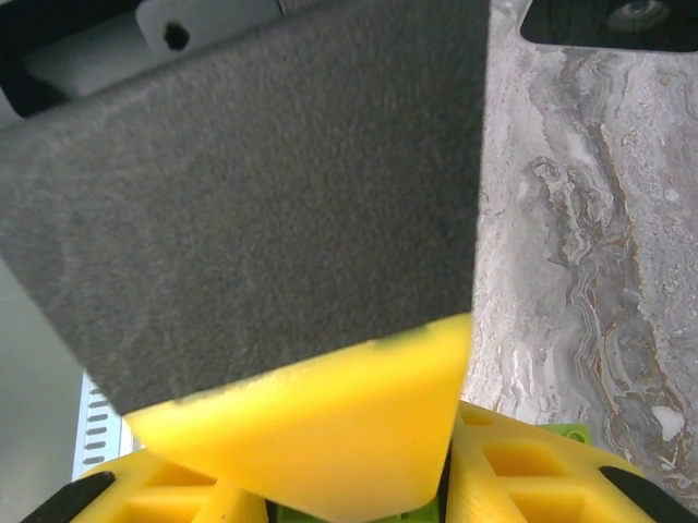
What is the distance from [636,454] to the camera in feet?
0.921

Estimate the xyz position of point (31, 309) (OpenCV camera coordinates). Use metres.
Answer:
(-0.305, 0.046, 0.402)

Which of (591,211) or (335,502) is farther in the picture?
(591,211)

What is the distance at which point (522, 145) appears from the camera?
0.386 meters

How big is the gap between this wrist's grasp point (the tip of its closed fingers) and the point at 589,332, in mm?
284

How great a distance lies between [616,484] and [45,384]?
0.443m

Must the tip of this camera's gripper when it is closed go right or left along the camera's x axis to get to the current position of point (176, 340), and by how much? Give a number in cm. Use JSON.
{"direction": "left", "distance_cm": 1.7}

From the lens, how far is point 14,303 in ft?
1.337

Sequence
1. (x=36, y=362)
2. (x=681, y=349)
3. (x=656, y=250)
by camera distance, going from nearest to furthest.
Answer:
(x=681, y=349) < (x=656, y=250) < (x=36, y=362)

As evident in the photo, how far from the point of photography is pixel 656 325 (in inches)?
12.19

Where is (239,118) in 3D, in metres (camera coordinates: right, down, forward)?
(-0.010, -0.013, 0.037)

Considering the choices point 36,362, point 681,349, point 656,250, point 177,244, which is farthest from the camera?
point 36,362

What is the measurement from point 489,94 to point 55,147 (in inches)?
17.26

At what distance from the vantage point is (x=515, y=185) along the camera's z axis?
37.2 centimetres

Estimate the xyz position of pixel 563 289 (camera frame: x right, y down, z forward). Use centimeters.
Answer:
(16.6, 2.1, 33.0)

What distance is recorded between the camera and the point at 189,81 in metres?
0.037

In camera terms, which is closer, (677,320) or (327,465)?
(327,465)

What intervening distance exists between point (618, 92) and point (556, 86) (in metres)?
0.054

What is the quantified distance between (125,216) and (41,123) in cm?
1.1

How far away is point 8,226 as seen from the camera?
0.038 meters

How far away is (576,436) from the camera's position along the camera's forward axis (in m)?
0.199

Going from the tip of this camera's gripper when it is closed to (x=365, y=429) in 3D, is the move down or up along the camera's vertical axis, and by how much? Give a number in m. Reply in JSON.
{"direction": "up", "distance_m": 0.018}

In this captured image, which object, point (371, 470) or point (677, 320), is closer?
point (371, 470)

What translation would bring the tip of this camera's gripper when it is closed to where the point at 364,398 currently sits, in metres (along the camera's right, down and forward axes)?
(0.000, -0.023, -0.053)

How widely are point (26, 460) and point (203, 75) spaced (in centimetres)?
43.7

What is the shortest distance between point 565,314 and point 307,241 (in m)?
0.333

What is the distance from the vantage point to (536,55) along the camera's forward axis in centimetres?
42.4
